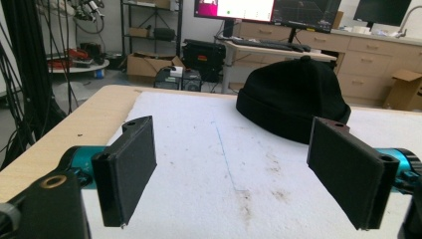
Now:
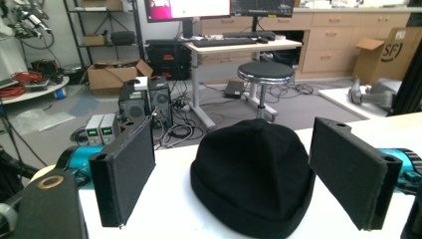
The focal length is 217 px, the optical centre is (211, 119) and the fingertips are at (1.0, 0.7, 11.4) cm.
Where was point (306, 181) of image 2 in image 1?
[341, 112]
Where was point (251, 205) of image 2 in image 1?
[294, 111]
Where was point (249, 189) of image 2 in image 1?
[292, 103]
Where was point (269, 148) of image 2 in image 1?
[315, 73]
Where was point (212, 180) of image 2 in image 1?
[259, 95]
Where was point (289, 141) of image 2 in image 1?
[331, 76]
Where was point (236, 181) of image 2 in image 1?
[281, 97]
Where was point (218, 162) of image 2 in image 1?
[265, 86]
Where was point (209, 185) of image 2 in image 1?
[257, 98]
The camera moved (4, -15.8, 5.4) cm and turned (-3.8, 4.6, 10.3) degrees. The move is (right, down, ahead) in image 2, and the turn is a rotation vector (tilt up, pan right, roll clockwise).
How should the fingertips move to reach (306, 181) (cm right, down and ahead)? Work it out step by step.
Same point in image 1: (341, 112)
Lens distortion: small
Without the rotation = (341, 112) rotated by (3.8, -4.6, -10.3) degrees = (315, 77)
Shift in y = 77 - 181 = -104 px
Pixels from centre = 77 - 119 = -42 px
Depth = (focal length * move down - pixels from centre * move ahead) / shift = (217 * (-15.8) - (-42) * 5.4) / (-104) = (-3428.6 - (-226.8)) / (-104) = -3201.8 / (-104) = 30.8 cm
Right of the camera ≈ 13.6 cm
Down from the camera ≈ 8.9 cm
Offset = (right, down, depth) - fingertips = (13.6, 8.9, 30.8) - (1.0, 0.7, 11.4) = (12.6, 8.2, 19.4) cm
Between the fingers? no
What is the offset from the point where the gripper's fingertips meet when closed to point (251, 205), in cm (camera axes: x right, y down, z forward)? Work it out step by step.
Same point in image 1: (294, 111)
Lens distortion: small
Without the rotation = (294, 111) rotated by (3.8, -4.6, -10.3) degrees = (271, 84)
Shift in y = 84 - 205 = -121 px
Pixels from centre = 84 - 119 = -35 px
Depth = (focal length * move down - pixels from centre * move ahead) / shift = (217 * (-15.8) - (-35) * 5.4) / (-121) = (-3428.6 - (-189)) / (-121) = -3239.6 / (-121) = 26.8 cm
Right of the camera = (x - centre x) * depth / focal length = (251 - 211) * 26.8 / 217 = 4.9 cm
Down from the camera = (y - centre y) * depth / focal length = (205 - 119) * 26.8 / 217 = 10.6 cm
Offset = (right, down, depth) - fingertips = (4.9, 10.6, 26.8) - (1.0, 0.7, 11.4) = (3.9, 9.9, 15.4) cm
Between the fingers? no
